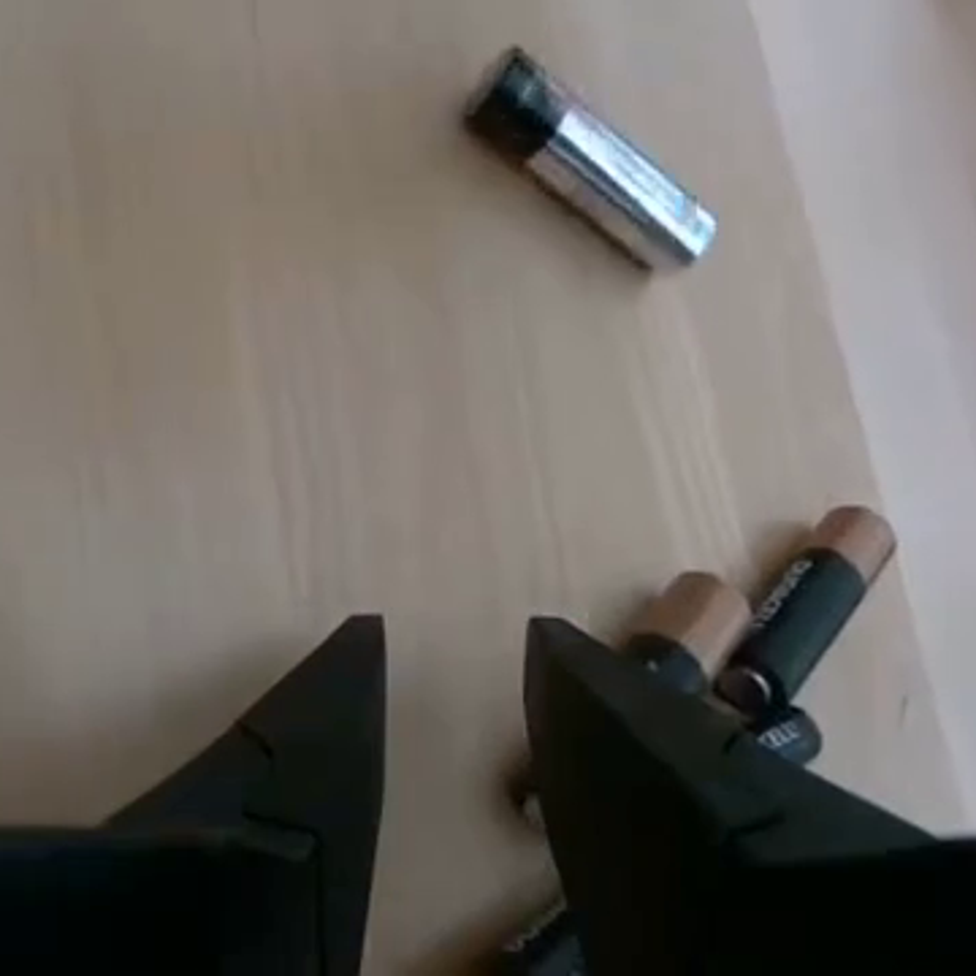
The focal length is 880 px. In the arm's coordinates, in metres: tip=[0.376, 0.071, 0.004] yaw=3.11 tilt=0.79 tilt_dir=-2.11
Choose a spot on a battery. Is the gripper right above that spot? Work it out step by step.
Battery: at (530, 120)
Spot straight below the gripper: (411, 656)
Error right in the image ≈ 0.018 m
Error up in the image ≈ 0.090 m
Image right, in the arm's axes = (cos(yaw), sin(yaw)) = (cos(3.11), sin(3.11)) = (-1.000, 0.032)
Image up, in the arm's axes = (-sin(yaw), cos(yaw)) = (-0.032, -1.000)
Move = error right · image right + error up · image up = 0.018 · (-1.000, 0.032) + 0.090 · (-0.032, -1.000) = (-0.021, -0.089) m
Target = tip + move = (0.376, 0.071) + (-0.021, -0.089) = (0.355, -0.018) m
Length of the move = √((-0.021)² + (-0.089)²) = 0.091 m
Lined up (within 0.02 m)? 0.091 ≥ 0.02, so no
